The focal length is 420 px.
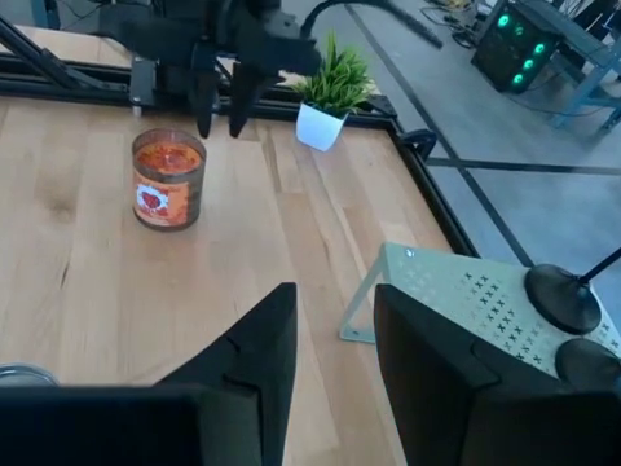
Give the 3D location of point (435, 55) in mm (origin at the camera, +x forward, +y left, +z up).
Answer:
(3355, -994, 1418)

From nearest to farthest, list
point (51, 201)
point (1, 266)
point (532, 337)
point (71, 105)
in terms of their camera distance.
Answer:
point (532, 337) < point (1, 266) < point (51, 201) < point (71, 105)

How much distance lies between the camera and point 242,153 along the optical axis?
23.51 inches

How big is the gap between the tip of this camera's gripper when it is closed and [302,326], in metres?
0.35

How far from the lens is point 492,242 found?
1.98 m

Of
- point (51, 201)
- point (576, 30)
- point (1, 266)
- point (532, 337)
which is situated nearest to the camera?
point (532, 337)

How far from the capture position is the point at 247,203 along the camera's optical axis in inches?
21.17

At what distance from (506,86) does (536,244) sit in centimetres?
168.6

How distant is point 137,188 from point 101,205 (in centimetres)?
6.7

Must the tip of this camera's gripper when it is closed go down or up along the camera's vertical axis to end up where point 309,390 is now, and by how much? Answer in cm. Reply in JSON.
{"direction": "down", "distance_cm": 13.2}

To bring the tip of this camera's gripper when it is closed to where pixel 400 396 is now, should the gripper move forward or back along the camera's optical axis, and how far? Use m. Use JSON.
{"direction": "back", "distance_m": 0.023}

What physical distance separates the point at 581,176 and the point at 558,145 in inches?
12.32

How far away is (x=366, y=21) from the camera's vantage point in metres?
3.42

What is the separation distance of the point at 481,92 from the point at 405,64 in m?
0.60

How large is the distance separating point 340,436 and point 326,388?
0.04m

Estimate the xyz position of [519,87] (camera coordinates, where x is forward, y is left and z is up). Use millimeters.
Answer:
(3246, -1605, 1119)

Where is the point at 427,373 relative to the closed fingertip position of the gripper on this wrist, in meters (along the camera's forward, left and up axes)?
(-0.036, -0.013, -0.007)

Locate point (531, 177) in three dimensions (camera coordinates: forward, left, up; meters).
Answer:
(2.482, -1.292, 0.323)

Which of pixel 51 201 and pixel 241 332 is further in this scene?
pixel 51 201

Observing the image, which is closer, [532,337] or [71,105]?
[532,337]

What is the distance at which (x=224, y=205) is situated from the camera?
524 millimetres

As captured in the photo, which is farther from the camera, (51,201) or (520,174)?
(520,174)

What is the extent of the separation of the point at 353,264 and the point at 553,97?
359.7 centimetres

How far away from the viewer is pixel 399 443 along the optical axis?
39.4 centimetres

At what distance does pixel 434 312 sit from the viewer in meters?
0.09

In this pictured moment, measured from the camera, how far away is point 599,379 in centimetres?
31.6

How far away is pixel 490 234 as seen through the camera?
6.619 ft
